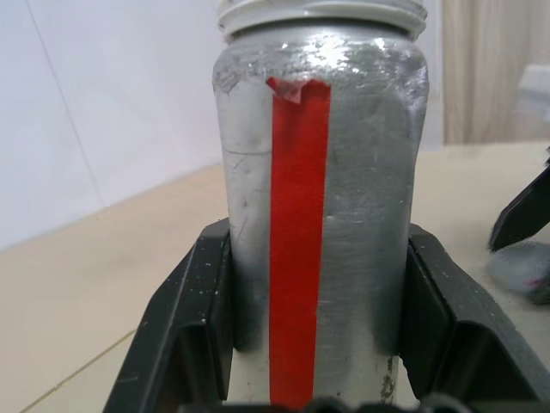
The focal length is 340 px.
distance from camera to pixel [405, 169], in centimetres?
approximately 6.3 centimetres
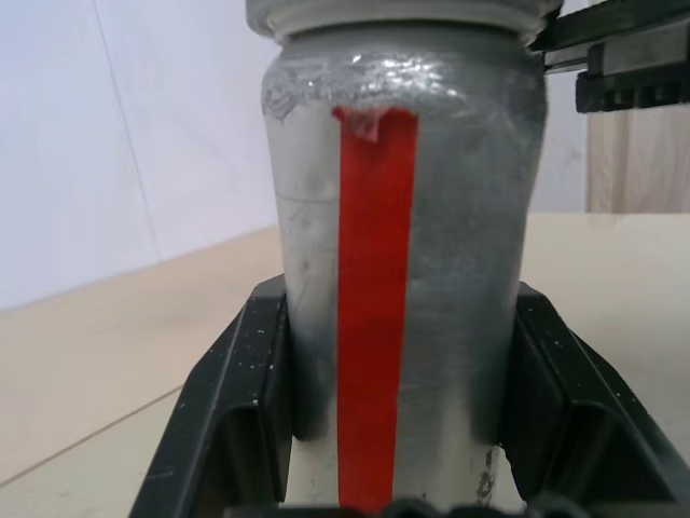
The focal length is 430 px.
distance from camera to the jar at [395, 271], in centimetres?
approximately 5.9 centimetres
